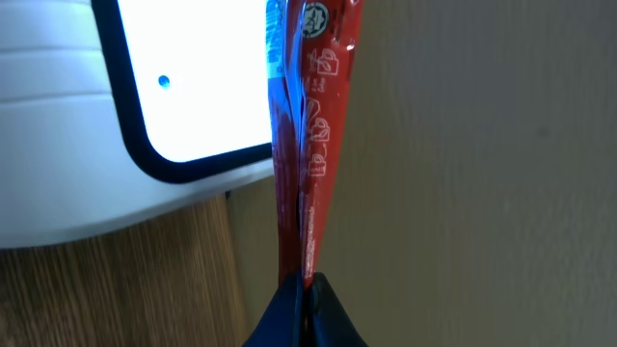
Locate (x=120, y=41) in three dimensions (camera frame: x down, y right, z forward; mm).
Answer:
(-35, -49, 82)

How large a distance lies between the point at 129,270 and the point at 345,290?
0.147 meters

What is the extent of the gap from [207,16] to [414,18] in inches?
4.95

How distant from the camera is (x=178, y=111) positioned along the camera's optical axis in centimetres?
9.9

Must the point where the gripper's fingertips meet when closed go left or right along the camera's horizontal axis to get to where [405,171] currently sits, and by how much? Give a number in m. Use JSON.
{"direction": "right", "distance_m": 0.065}

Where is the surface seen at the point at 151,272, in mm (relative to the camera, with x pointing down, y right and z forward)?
(55, -85, 172)

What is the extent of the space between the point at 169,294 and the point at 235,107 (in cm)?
12.8

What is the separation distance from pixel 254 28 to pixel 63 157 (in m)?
0.084

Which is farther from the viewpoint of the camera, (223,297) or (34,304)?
(223,297)

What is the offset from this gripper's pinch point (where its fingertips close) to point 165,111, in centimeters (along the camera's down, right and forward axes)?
(-5.4, -4.2, 0.0)

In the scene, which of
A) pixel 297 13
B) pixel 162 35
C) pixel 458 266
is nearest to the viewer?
pixel 297 13

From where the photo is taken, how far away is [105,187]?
8.2cm

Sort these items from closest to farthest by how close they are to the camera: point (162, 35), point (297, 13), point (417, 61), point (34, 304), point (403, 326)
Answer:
point (297, 13) < point (162, 35) < point (34, 304) < point (417, 61) < point (403, 326)

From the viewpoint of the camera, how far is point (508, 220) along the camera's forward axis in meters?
0.189

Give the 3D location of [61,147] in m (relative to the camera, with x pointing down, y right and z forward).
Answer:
(-0.006, -0.059, 0.075)

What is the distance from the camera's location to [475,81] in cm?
17.8

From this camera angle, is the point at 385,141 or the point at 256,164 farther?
the point at 385,141

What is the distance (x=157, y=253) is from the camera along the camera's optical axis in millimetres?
177

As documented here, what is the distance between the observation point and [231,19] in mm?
117

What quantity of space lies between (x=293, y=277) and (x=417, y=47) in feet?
0.513

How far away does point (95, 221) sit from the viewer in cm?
8.5

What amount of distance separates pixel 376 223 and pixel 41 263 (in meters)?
0.179

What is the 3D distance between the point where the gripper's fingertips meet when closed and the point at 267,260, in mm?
162

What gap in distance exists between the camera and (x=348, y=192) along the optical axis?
216 mm

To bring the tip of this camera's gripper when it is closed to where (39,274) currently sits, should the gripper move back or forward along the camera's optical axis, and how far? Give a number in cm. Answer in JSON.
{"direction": "forward", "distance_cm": 2.5}

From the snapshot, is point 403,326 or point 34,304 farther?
point 403,326

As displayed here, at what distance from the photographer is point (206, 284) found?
218 millimetres
